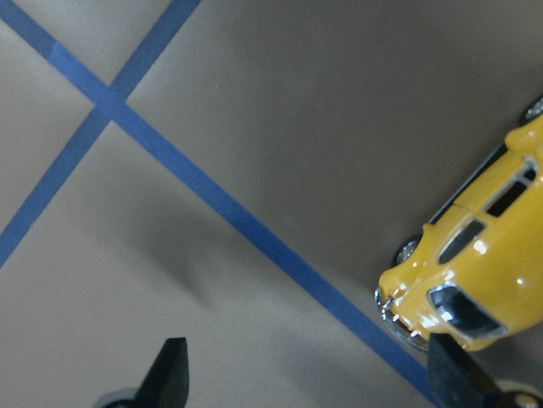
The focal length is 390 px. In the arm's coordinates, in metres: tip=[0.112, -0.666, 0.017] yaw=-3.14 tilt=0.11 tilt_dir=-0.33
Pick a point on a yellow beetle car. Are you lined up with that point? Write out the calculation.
Yellow beetle car: at (464, 280)
Going straight down, the gripper lands at: (306, 326)
Gap right in the image ≈ 0.057 m
Gap up in the image ≈ 0.033 m
Image right, in the arm's axes = (cos(yaw), sin(yaw)) = (cos(-3.14), sin(-3.14)) = (-1.000, -0.002)
Image up, in the arm's axes = (-sin(yaw), cos(yaw)) = (0.002, -1.000)
Move = gap right · image right + gap up · image up = 0.057 · (-1.000, -0.002) + 0.033 · (0.002, -1.000) = (-0.057, -0.033) m
Goal = tip + move = (0.112, -0.666) + (-0.057, -0.033) = (0.055, -0.699) m
Distance to move = √((-0.057)² + (-0.033)²) = 0.066 m
Lined up (within 0.02 m)? 0.066 ≥ 0.02, so no
